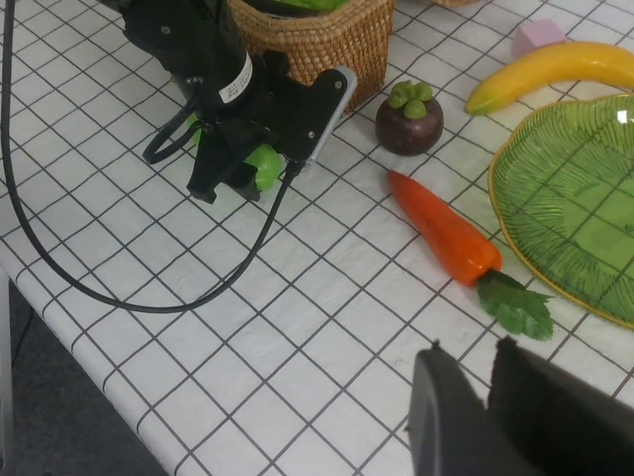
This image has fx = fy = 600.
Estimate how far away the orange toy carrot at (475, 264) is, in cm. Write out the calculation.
True span ≈ 19.0 cm
Opposite edges: (389, 182), (551, 336)
Span in the image = √((551 − 389)² + (336 − 182)²) = 224 px
Distance from the camera = focal length × true span / span in the image = 600 × 19.0 / 224 = 50.9 cm
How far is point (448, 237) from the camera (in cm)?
50.4
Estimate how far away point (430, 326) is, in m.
0.495
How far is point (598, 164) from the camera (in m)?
0.568
